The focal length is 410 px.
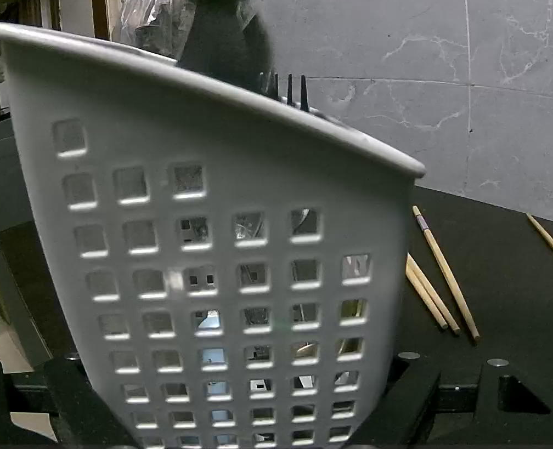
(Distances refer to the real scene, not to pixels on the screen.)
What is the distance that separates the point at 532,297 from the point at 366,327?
0.873 feet

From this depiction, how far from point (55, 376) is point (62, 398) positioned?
1.1 cm

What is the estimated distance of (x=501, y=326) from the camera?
24.6cm

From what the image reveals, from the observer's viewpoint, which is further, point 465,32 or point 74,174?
point 465,32

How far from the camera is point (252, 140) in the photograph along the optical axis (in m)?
0.068

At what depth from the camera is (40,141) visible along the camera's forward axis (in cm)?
6.4

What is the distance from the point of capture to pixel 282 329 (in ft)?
0.271

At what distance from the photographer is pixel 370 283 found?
3.11 inches

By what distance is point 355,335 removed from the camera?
0.083 m

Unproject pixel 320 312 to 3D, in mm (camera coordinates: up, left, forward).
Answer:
(-17, -9, 81)

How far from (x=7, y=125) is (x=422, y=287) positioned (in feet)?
3.457

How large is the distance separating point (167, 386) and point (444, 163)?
1.577 feet

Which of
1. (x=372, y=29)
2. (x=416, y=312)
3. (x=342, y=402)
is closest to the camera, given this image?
(x=342, y=402)

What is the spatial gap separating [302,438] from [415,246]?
29.9cm

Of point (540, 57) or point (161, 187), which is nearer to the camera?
point (161, 187)

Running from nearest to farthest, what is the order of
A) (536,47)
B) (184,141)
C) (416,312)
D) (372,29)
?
(184,141) → (416,312) → (536,47) → (372,29)

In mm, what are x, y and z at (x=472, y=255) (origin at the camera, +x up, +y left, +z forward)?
(-26, -178, 344)

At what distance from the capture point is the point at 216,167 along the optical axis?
69 millimetres

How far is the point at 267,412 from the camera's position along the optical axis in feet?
0.305

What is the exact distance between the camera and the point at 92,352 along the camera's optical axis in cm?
8.1

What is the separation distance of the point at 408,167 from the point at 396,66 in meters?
0.488

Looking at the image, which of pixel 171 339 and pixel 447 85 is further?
pixel 447 85

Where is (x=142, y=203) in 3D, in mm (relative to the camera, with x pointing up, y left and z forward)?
(4, 24, 71)
